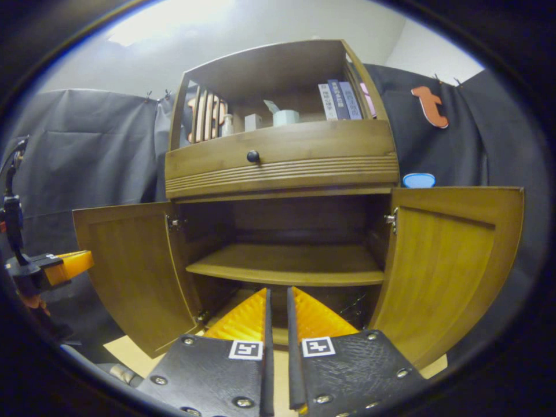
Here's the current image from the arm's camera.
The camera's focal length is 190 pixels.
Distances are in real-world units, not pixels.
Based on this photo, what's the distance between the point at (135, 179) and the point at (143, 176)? About 0.049 metres
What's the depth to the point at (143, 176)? About 0.723 metres
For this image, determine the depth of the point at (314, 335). About 0.073 metres
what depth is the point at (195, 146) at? About 0.319 metres
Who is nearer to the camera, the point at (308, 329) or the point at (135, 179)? The point at (308, 329)
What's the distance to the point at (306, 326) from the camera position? About 0.082 metres
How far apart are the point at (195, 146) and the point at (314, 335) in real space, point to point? About 0.369 metres
